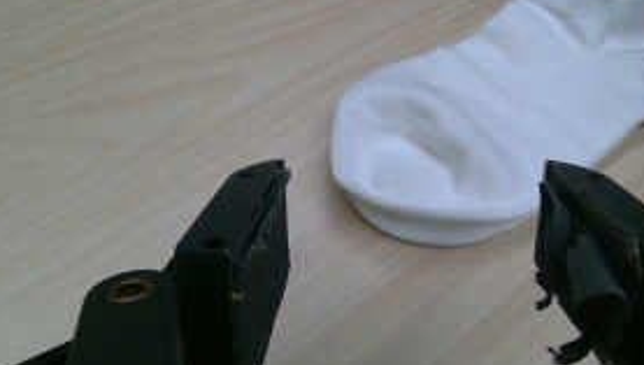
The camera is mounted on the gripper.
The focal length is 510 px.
Which one's nearer, the surface at 24,287 or the surface at 440,38? surface at 24,287
distance from camera to the surface at 270,198 in cm? No need to be exact. Digits only. 9
In this picture, how far from the camera is the surface at 591,91 in cm? No need to be exact. Digits only. 21
distance from camera to the surface at 398,177 in cm? No need to be exact. Digits only. 17
Is it the surface at 414,156 or the surface at 614,89 that's farther from the camera? surface at 614,89
What distance is there between the surface at 24,287 and the surface at 270,198 in cm? No need to be exact. Digits only. 11
Tell me how far it is between the surface at 414,156 and the surface at 440,38. [cm] No need to be exact. Digits only. 8
Taking depth into account, what's the distance between the surface at 398,177 and the surface at 591,91 in cm? No need to be exact. Digits only. 11
